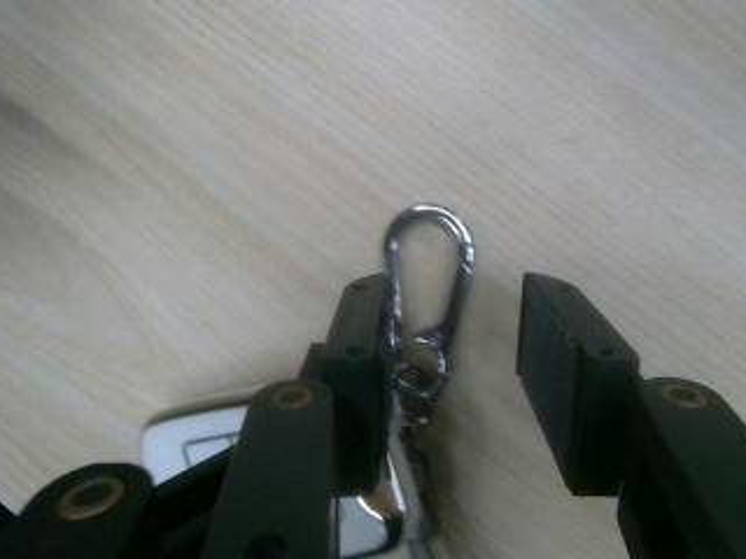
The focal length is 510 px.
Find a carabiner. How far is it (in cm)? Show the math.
Position in the image: (423, 378)
Opposite edges: (430, 206), (430, 418)
Size in pixels = 418 - 206 = 212 px
Real size ≈ 5.2 cm
Distance from the camera = focal length · real size / size in pixels = 510 · 5.2 / 212 = 12.5 cm
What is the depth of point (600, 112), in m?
0.117
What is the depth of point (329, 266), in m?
0.128
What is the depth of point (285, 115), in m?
0.128
